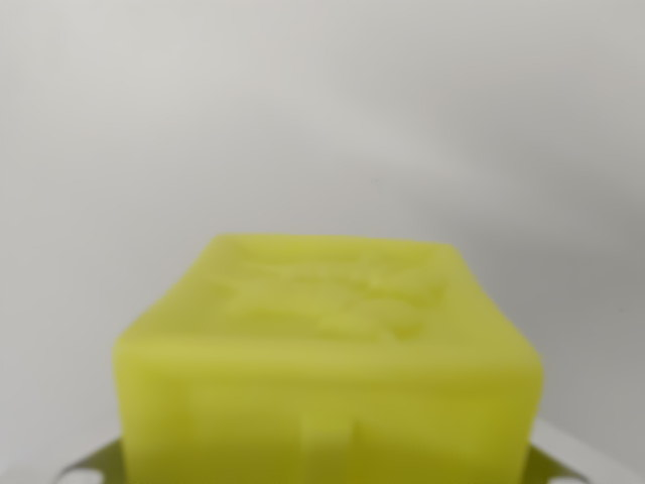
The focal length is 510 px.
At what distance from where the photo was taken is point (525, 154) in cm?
24.4

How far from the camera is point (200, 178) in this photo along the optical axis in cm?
25.0

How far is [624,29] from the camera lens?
0.753ft

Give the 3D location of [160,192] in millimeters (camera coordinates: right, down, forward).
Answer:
(-83, -25, 252)

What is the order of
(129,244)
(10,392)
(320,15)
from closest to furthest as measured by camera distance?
(320,15), (129,244), (10,392)

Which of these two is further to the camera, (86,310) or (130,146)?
(86,310)

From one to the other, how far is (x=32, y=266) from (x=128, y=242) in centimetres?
5.1

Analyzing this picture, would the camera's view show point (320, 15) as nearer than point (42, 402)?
Yes

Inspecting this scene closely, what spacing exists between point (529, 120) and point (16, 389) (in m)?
0.30

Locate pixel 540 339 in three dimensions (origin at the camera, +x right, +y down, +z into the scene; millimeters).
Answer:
(110, 50, 268)

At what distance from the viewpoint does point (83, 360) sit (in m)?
0.28

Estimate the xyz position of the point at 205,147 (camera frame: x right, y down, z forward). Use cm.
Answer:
(-6.0, -4.6, 24.6)

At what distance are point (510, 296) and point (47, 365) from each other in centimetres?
24.7

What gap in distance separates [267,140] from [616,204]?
0.17 meters

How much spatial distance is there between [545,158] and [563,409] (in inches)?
5.37

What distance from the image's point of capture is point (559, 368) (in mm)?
272

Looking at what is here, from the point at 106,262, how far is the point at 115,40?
0.11 meters

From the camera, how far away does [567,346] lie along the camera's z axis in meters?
0.27

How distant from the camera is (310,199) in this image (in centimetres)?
25.2

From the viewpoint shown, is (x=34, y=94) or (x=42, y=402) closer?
(x=34, y=94)

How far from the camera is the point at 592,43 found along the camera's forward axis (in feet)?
0.76

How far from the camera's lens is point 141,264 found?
0.856 feet

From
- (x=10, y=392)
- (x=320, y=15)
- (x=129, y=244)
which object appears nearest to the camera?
(x=320, y=15)
